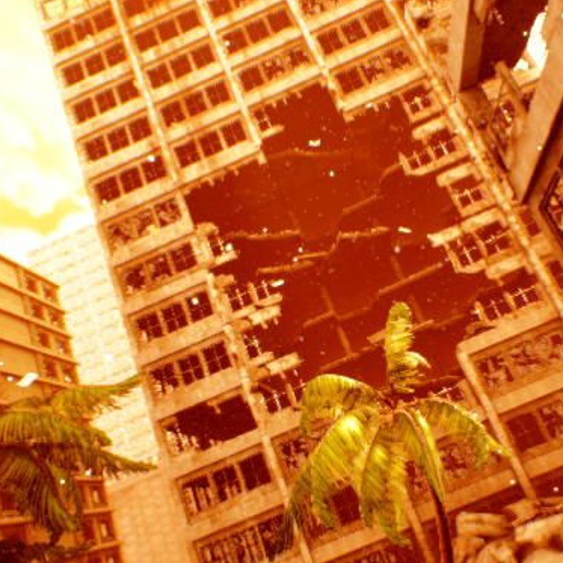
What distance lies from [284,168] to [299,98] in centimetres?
385

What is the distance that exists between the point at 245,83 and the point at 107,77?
8.82 metres

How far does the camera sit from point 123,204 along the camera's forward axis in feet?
96.9

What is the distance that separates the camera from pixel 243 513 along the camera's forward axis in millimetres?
21191

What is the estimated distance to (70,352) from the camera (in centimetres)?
5085

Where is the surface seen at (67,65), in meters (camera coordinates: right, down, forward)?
(-13.04, -13.05, 34.85)

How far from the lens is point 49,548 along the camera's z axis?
14035 millimetres

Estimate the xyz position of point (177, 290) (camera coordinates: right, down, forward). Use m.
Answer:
(-5.30, 0.68, 26.53)

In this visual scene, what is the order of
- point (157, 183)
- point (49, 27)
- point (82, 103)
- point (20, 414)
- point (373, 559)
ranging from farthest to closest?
point (49, 27) → point (82, 103) → point (157, 183) → point (373, 559) → point (20, 414)

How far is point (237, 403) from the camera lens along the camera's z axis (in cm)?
2740

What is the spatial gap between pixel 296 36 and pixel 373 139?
714cm

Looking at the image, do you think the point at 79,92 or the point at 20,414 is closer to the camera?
the point at 20,414

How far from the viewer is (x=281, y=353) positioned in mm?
31830

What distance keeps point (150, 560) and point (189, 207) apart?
5616 cm

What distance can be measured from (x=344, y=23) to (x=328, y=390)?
2647 centimetres

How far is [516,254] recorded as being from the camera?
22723mm

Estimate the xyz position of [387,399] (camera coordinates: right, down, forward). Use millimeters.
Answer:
(2600, 2892, 11278)

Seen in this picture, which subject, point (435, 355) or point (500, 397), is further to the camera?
point (435, 355)

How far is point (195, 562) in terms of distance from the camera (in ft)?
68.7

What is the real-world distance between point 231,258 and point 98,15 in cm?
2013

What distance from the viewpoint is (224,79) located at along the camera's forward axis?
31.2 metres

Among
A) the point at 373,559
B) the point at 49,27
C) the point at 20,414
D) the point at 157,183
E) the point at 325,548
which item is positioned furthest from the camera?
the point at 49,27

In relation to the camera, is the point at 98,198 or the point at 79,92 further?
the point at 79,92
